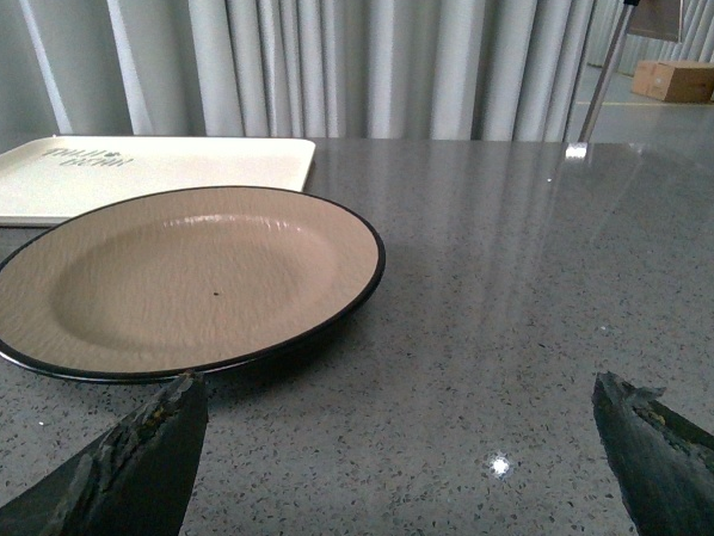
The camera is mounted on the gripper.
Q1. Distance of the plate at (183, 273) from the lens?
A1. around 31.4 centimeters

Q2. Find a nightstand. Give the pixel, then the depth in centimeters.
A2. not found

